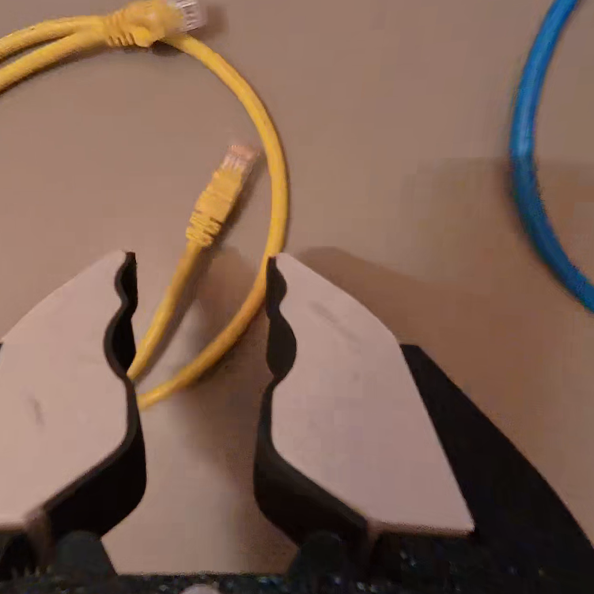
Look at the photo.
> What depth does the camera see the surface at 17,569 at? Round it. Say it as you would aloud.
five centimetres
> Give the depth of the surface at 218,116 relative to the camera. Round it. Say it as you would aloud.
eighteen centimetres
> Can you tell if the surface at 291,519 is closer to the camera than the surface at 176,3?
yes
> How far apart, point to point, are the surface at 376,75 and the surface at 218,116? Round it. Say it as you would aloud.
six centimetres
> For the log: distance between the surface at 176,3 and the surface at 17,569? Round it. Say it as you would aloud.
seventeen centimetres
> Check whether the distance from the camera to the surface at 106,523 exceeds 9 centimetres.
no
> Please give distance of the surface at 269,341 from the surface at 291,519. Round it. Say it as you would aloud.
four centimetres
